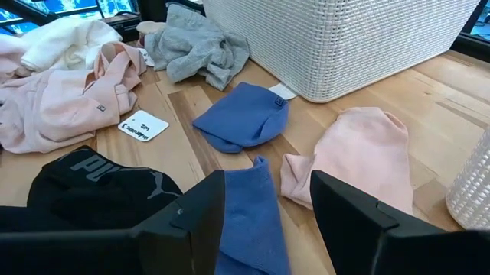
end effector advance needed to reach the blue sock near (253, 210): 5.7 cm
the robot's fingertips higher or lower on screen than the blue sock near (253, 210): higher
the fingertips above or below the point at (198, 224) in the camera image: above
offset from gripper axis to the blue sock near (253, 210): 0.8 cm left; 5.8 cm down
